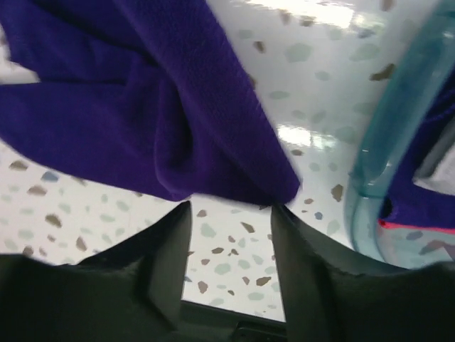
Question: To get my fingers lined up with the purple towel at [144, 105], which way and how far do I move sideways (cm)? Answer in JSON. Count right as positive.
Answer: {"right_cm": -7.3}

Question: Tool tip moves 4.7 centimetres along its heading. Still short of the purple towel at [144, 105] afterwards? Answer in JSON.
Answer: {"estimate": true}

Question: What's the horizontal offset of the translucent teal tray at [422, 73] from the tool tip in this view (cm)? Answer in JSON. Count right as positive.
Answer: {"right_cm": 9.9}

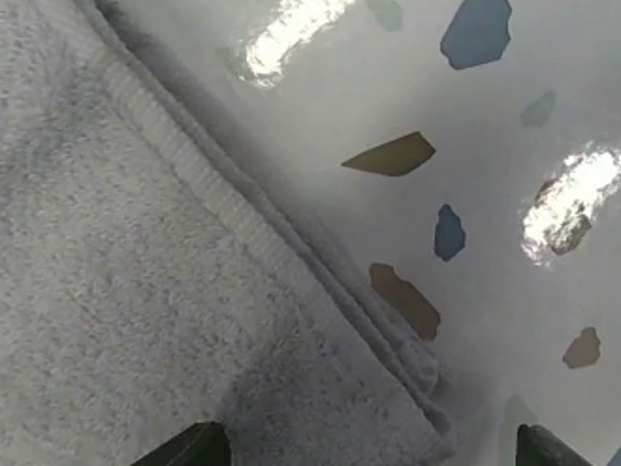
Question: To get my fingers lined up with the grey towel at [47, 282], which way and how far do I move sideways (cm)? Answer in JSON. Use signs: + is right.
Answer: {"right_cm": -6.3}

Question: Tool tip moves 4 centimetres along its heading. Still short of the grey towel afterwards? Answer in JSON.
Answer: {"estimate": false}

